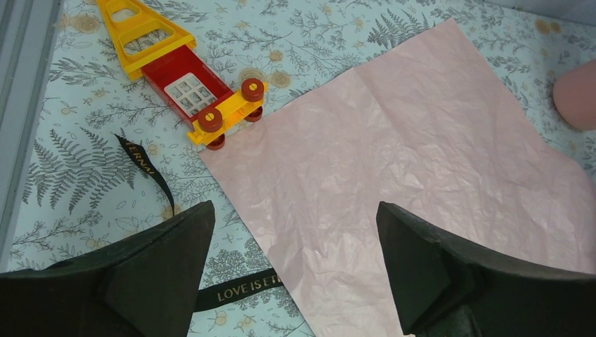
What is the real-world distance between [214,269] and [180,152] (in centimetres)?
14.9

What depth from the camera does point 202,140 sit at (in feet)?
1.17

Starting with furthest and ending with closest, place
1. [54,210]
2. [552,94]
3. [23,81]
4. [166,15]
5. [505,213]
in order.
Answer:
[552,94], [505,213], [166,15], [23,81], [54,210]

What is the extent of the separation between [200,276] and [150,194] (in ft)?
0.86

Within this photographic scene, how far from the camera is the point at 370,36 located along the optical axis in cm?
50.4

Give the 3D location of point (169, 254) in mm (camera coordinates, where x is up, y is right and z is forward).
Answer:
(-27, -43, 99)

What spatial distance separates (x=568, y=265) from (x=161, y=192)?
620 millimetres

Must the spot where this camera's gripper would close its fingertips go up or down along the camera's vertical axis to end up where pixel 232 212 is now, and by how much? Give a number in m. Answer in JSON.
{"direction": "down", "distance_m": 0.032}

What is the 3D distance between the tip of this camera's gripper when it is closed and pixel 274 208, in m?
0.24

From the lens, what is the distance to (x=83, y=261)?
75 millimetres

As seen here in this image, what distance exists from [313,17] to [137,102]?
297 mm

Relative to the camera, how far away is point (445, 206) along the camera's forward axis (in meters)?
0.45

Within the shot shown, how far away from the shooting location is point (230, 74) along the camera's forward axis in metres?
0.42

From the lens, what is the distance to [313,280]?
14.68 inches

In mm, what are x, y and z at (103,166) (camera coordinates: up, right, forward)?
(6, -228, 349)

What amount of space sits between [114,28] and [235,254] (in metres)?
0.32

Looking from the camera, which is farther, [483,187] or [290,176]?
[483,187]

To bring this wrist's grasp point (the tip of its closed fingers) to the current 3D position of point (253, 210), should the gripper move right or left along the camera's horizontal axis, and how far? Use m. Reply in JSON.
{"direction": "left", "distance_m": 0.055}

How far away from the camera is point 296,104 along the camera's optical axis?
0.43 metres

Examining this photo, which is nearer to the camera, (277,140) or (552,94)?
(277,140)

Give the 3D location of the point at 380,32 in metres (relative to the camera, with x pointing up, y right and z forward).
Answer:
(0.237, 0.138, 0.512)

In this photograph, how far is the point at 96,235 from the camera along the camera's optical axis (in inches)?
12.98

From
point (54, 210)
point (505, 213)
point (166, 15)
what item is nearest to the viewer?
point (54, 210)

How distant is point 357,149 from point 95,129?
1.105 feet

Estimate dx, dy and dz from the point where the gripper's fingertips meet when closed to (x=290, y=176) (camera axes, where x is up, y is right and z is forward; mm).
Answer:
(12, -10, 253)

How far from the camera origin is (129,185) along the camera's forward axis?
1.150 feet

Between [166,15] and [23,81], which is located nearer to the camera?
[23,81]
